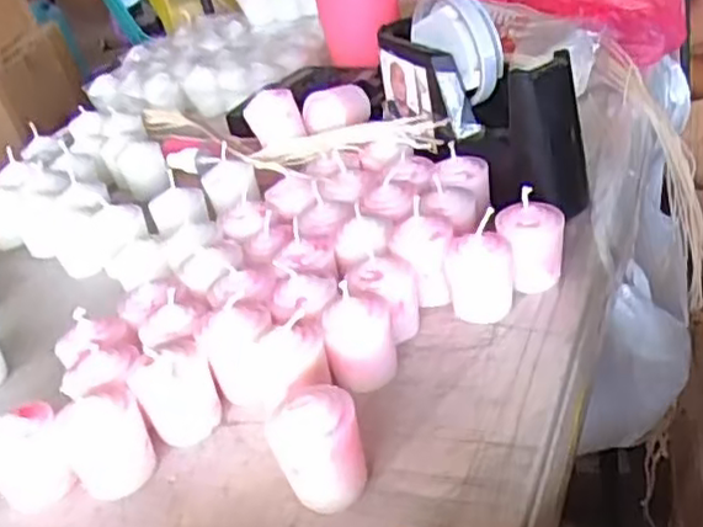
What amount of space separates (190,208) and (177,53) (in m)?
0.405

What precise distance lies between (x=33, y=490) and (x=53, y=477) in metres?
0.011

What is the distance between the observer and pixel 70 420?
0.398 meters

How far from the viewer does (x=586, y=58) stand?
0.635 m

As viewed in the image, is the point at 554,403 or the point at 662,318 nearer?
the point at 554,403

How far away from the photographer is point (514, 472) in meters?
0.358

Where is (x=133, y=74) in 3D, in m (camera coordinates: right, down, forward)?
(-0.236, -0.206, 0.912)

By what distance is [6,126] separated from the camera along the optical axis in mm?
1823

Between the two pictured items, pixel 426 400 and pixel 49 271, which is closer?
pixel 426 400

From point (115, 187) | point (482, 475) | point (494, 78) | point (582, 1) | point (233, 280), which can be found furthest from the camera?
point (115, 187)

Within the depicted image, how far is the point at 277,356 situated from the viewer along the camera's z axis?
40.9 centimetres

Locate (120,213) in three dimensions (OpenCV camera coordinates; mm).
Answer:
(-166, -36, 607)

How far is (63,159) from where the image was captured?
731 millimetres

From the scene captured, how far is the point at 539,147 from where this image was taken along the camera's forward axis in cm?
48.6

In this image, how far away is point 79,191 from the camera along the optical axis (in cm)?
64.4

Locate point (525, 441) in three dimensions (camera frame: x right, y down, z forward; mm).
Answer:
(80, 82, 371)

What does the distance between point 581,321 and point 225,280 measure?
0.197m

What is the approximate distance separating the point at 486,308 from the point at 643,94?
28.9 centimetres

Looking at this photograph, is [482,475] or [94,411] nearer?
[482,475]

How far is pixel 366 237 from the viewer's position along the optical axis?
1.576 ft

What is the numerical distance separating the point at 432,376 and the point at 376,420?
0.038 metres

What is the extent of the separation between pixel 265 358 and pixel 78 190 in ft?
0.990

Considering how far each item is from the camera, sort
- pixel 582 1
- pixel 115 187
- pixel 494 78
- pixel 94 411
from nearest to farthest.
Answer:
pixel 94 411, pixel 494 78, pixel 582 1, pixel 115 187
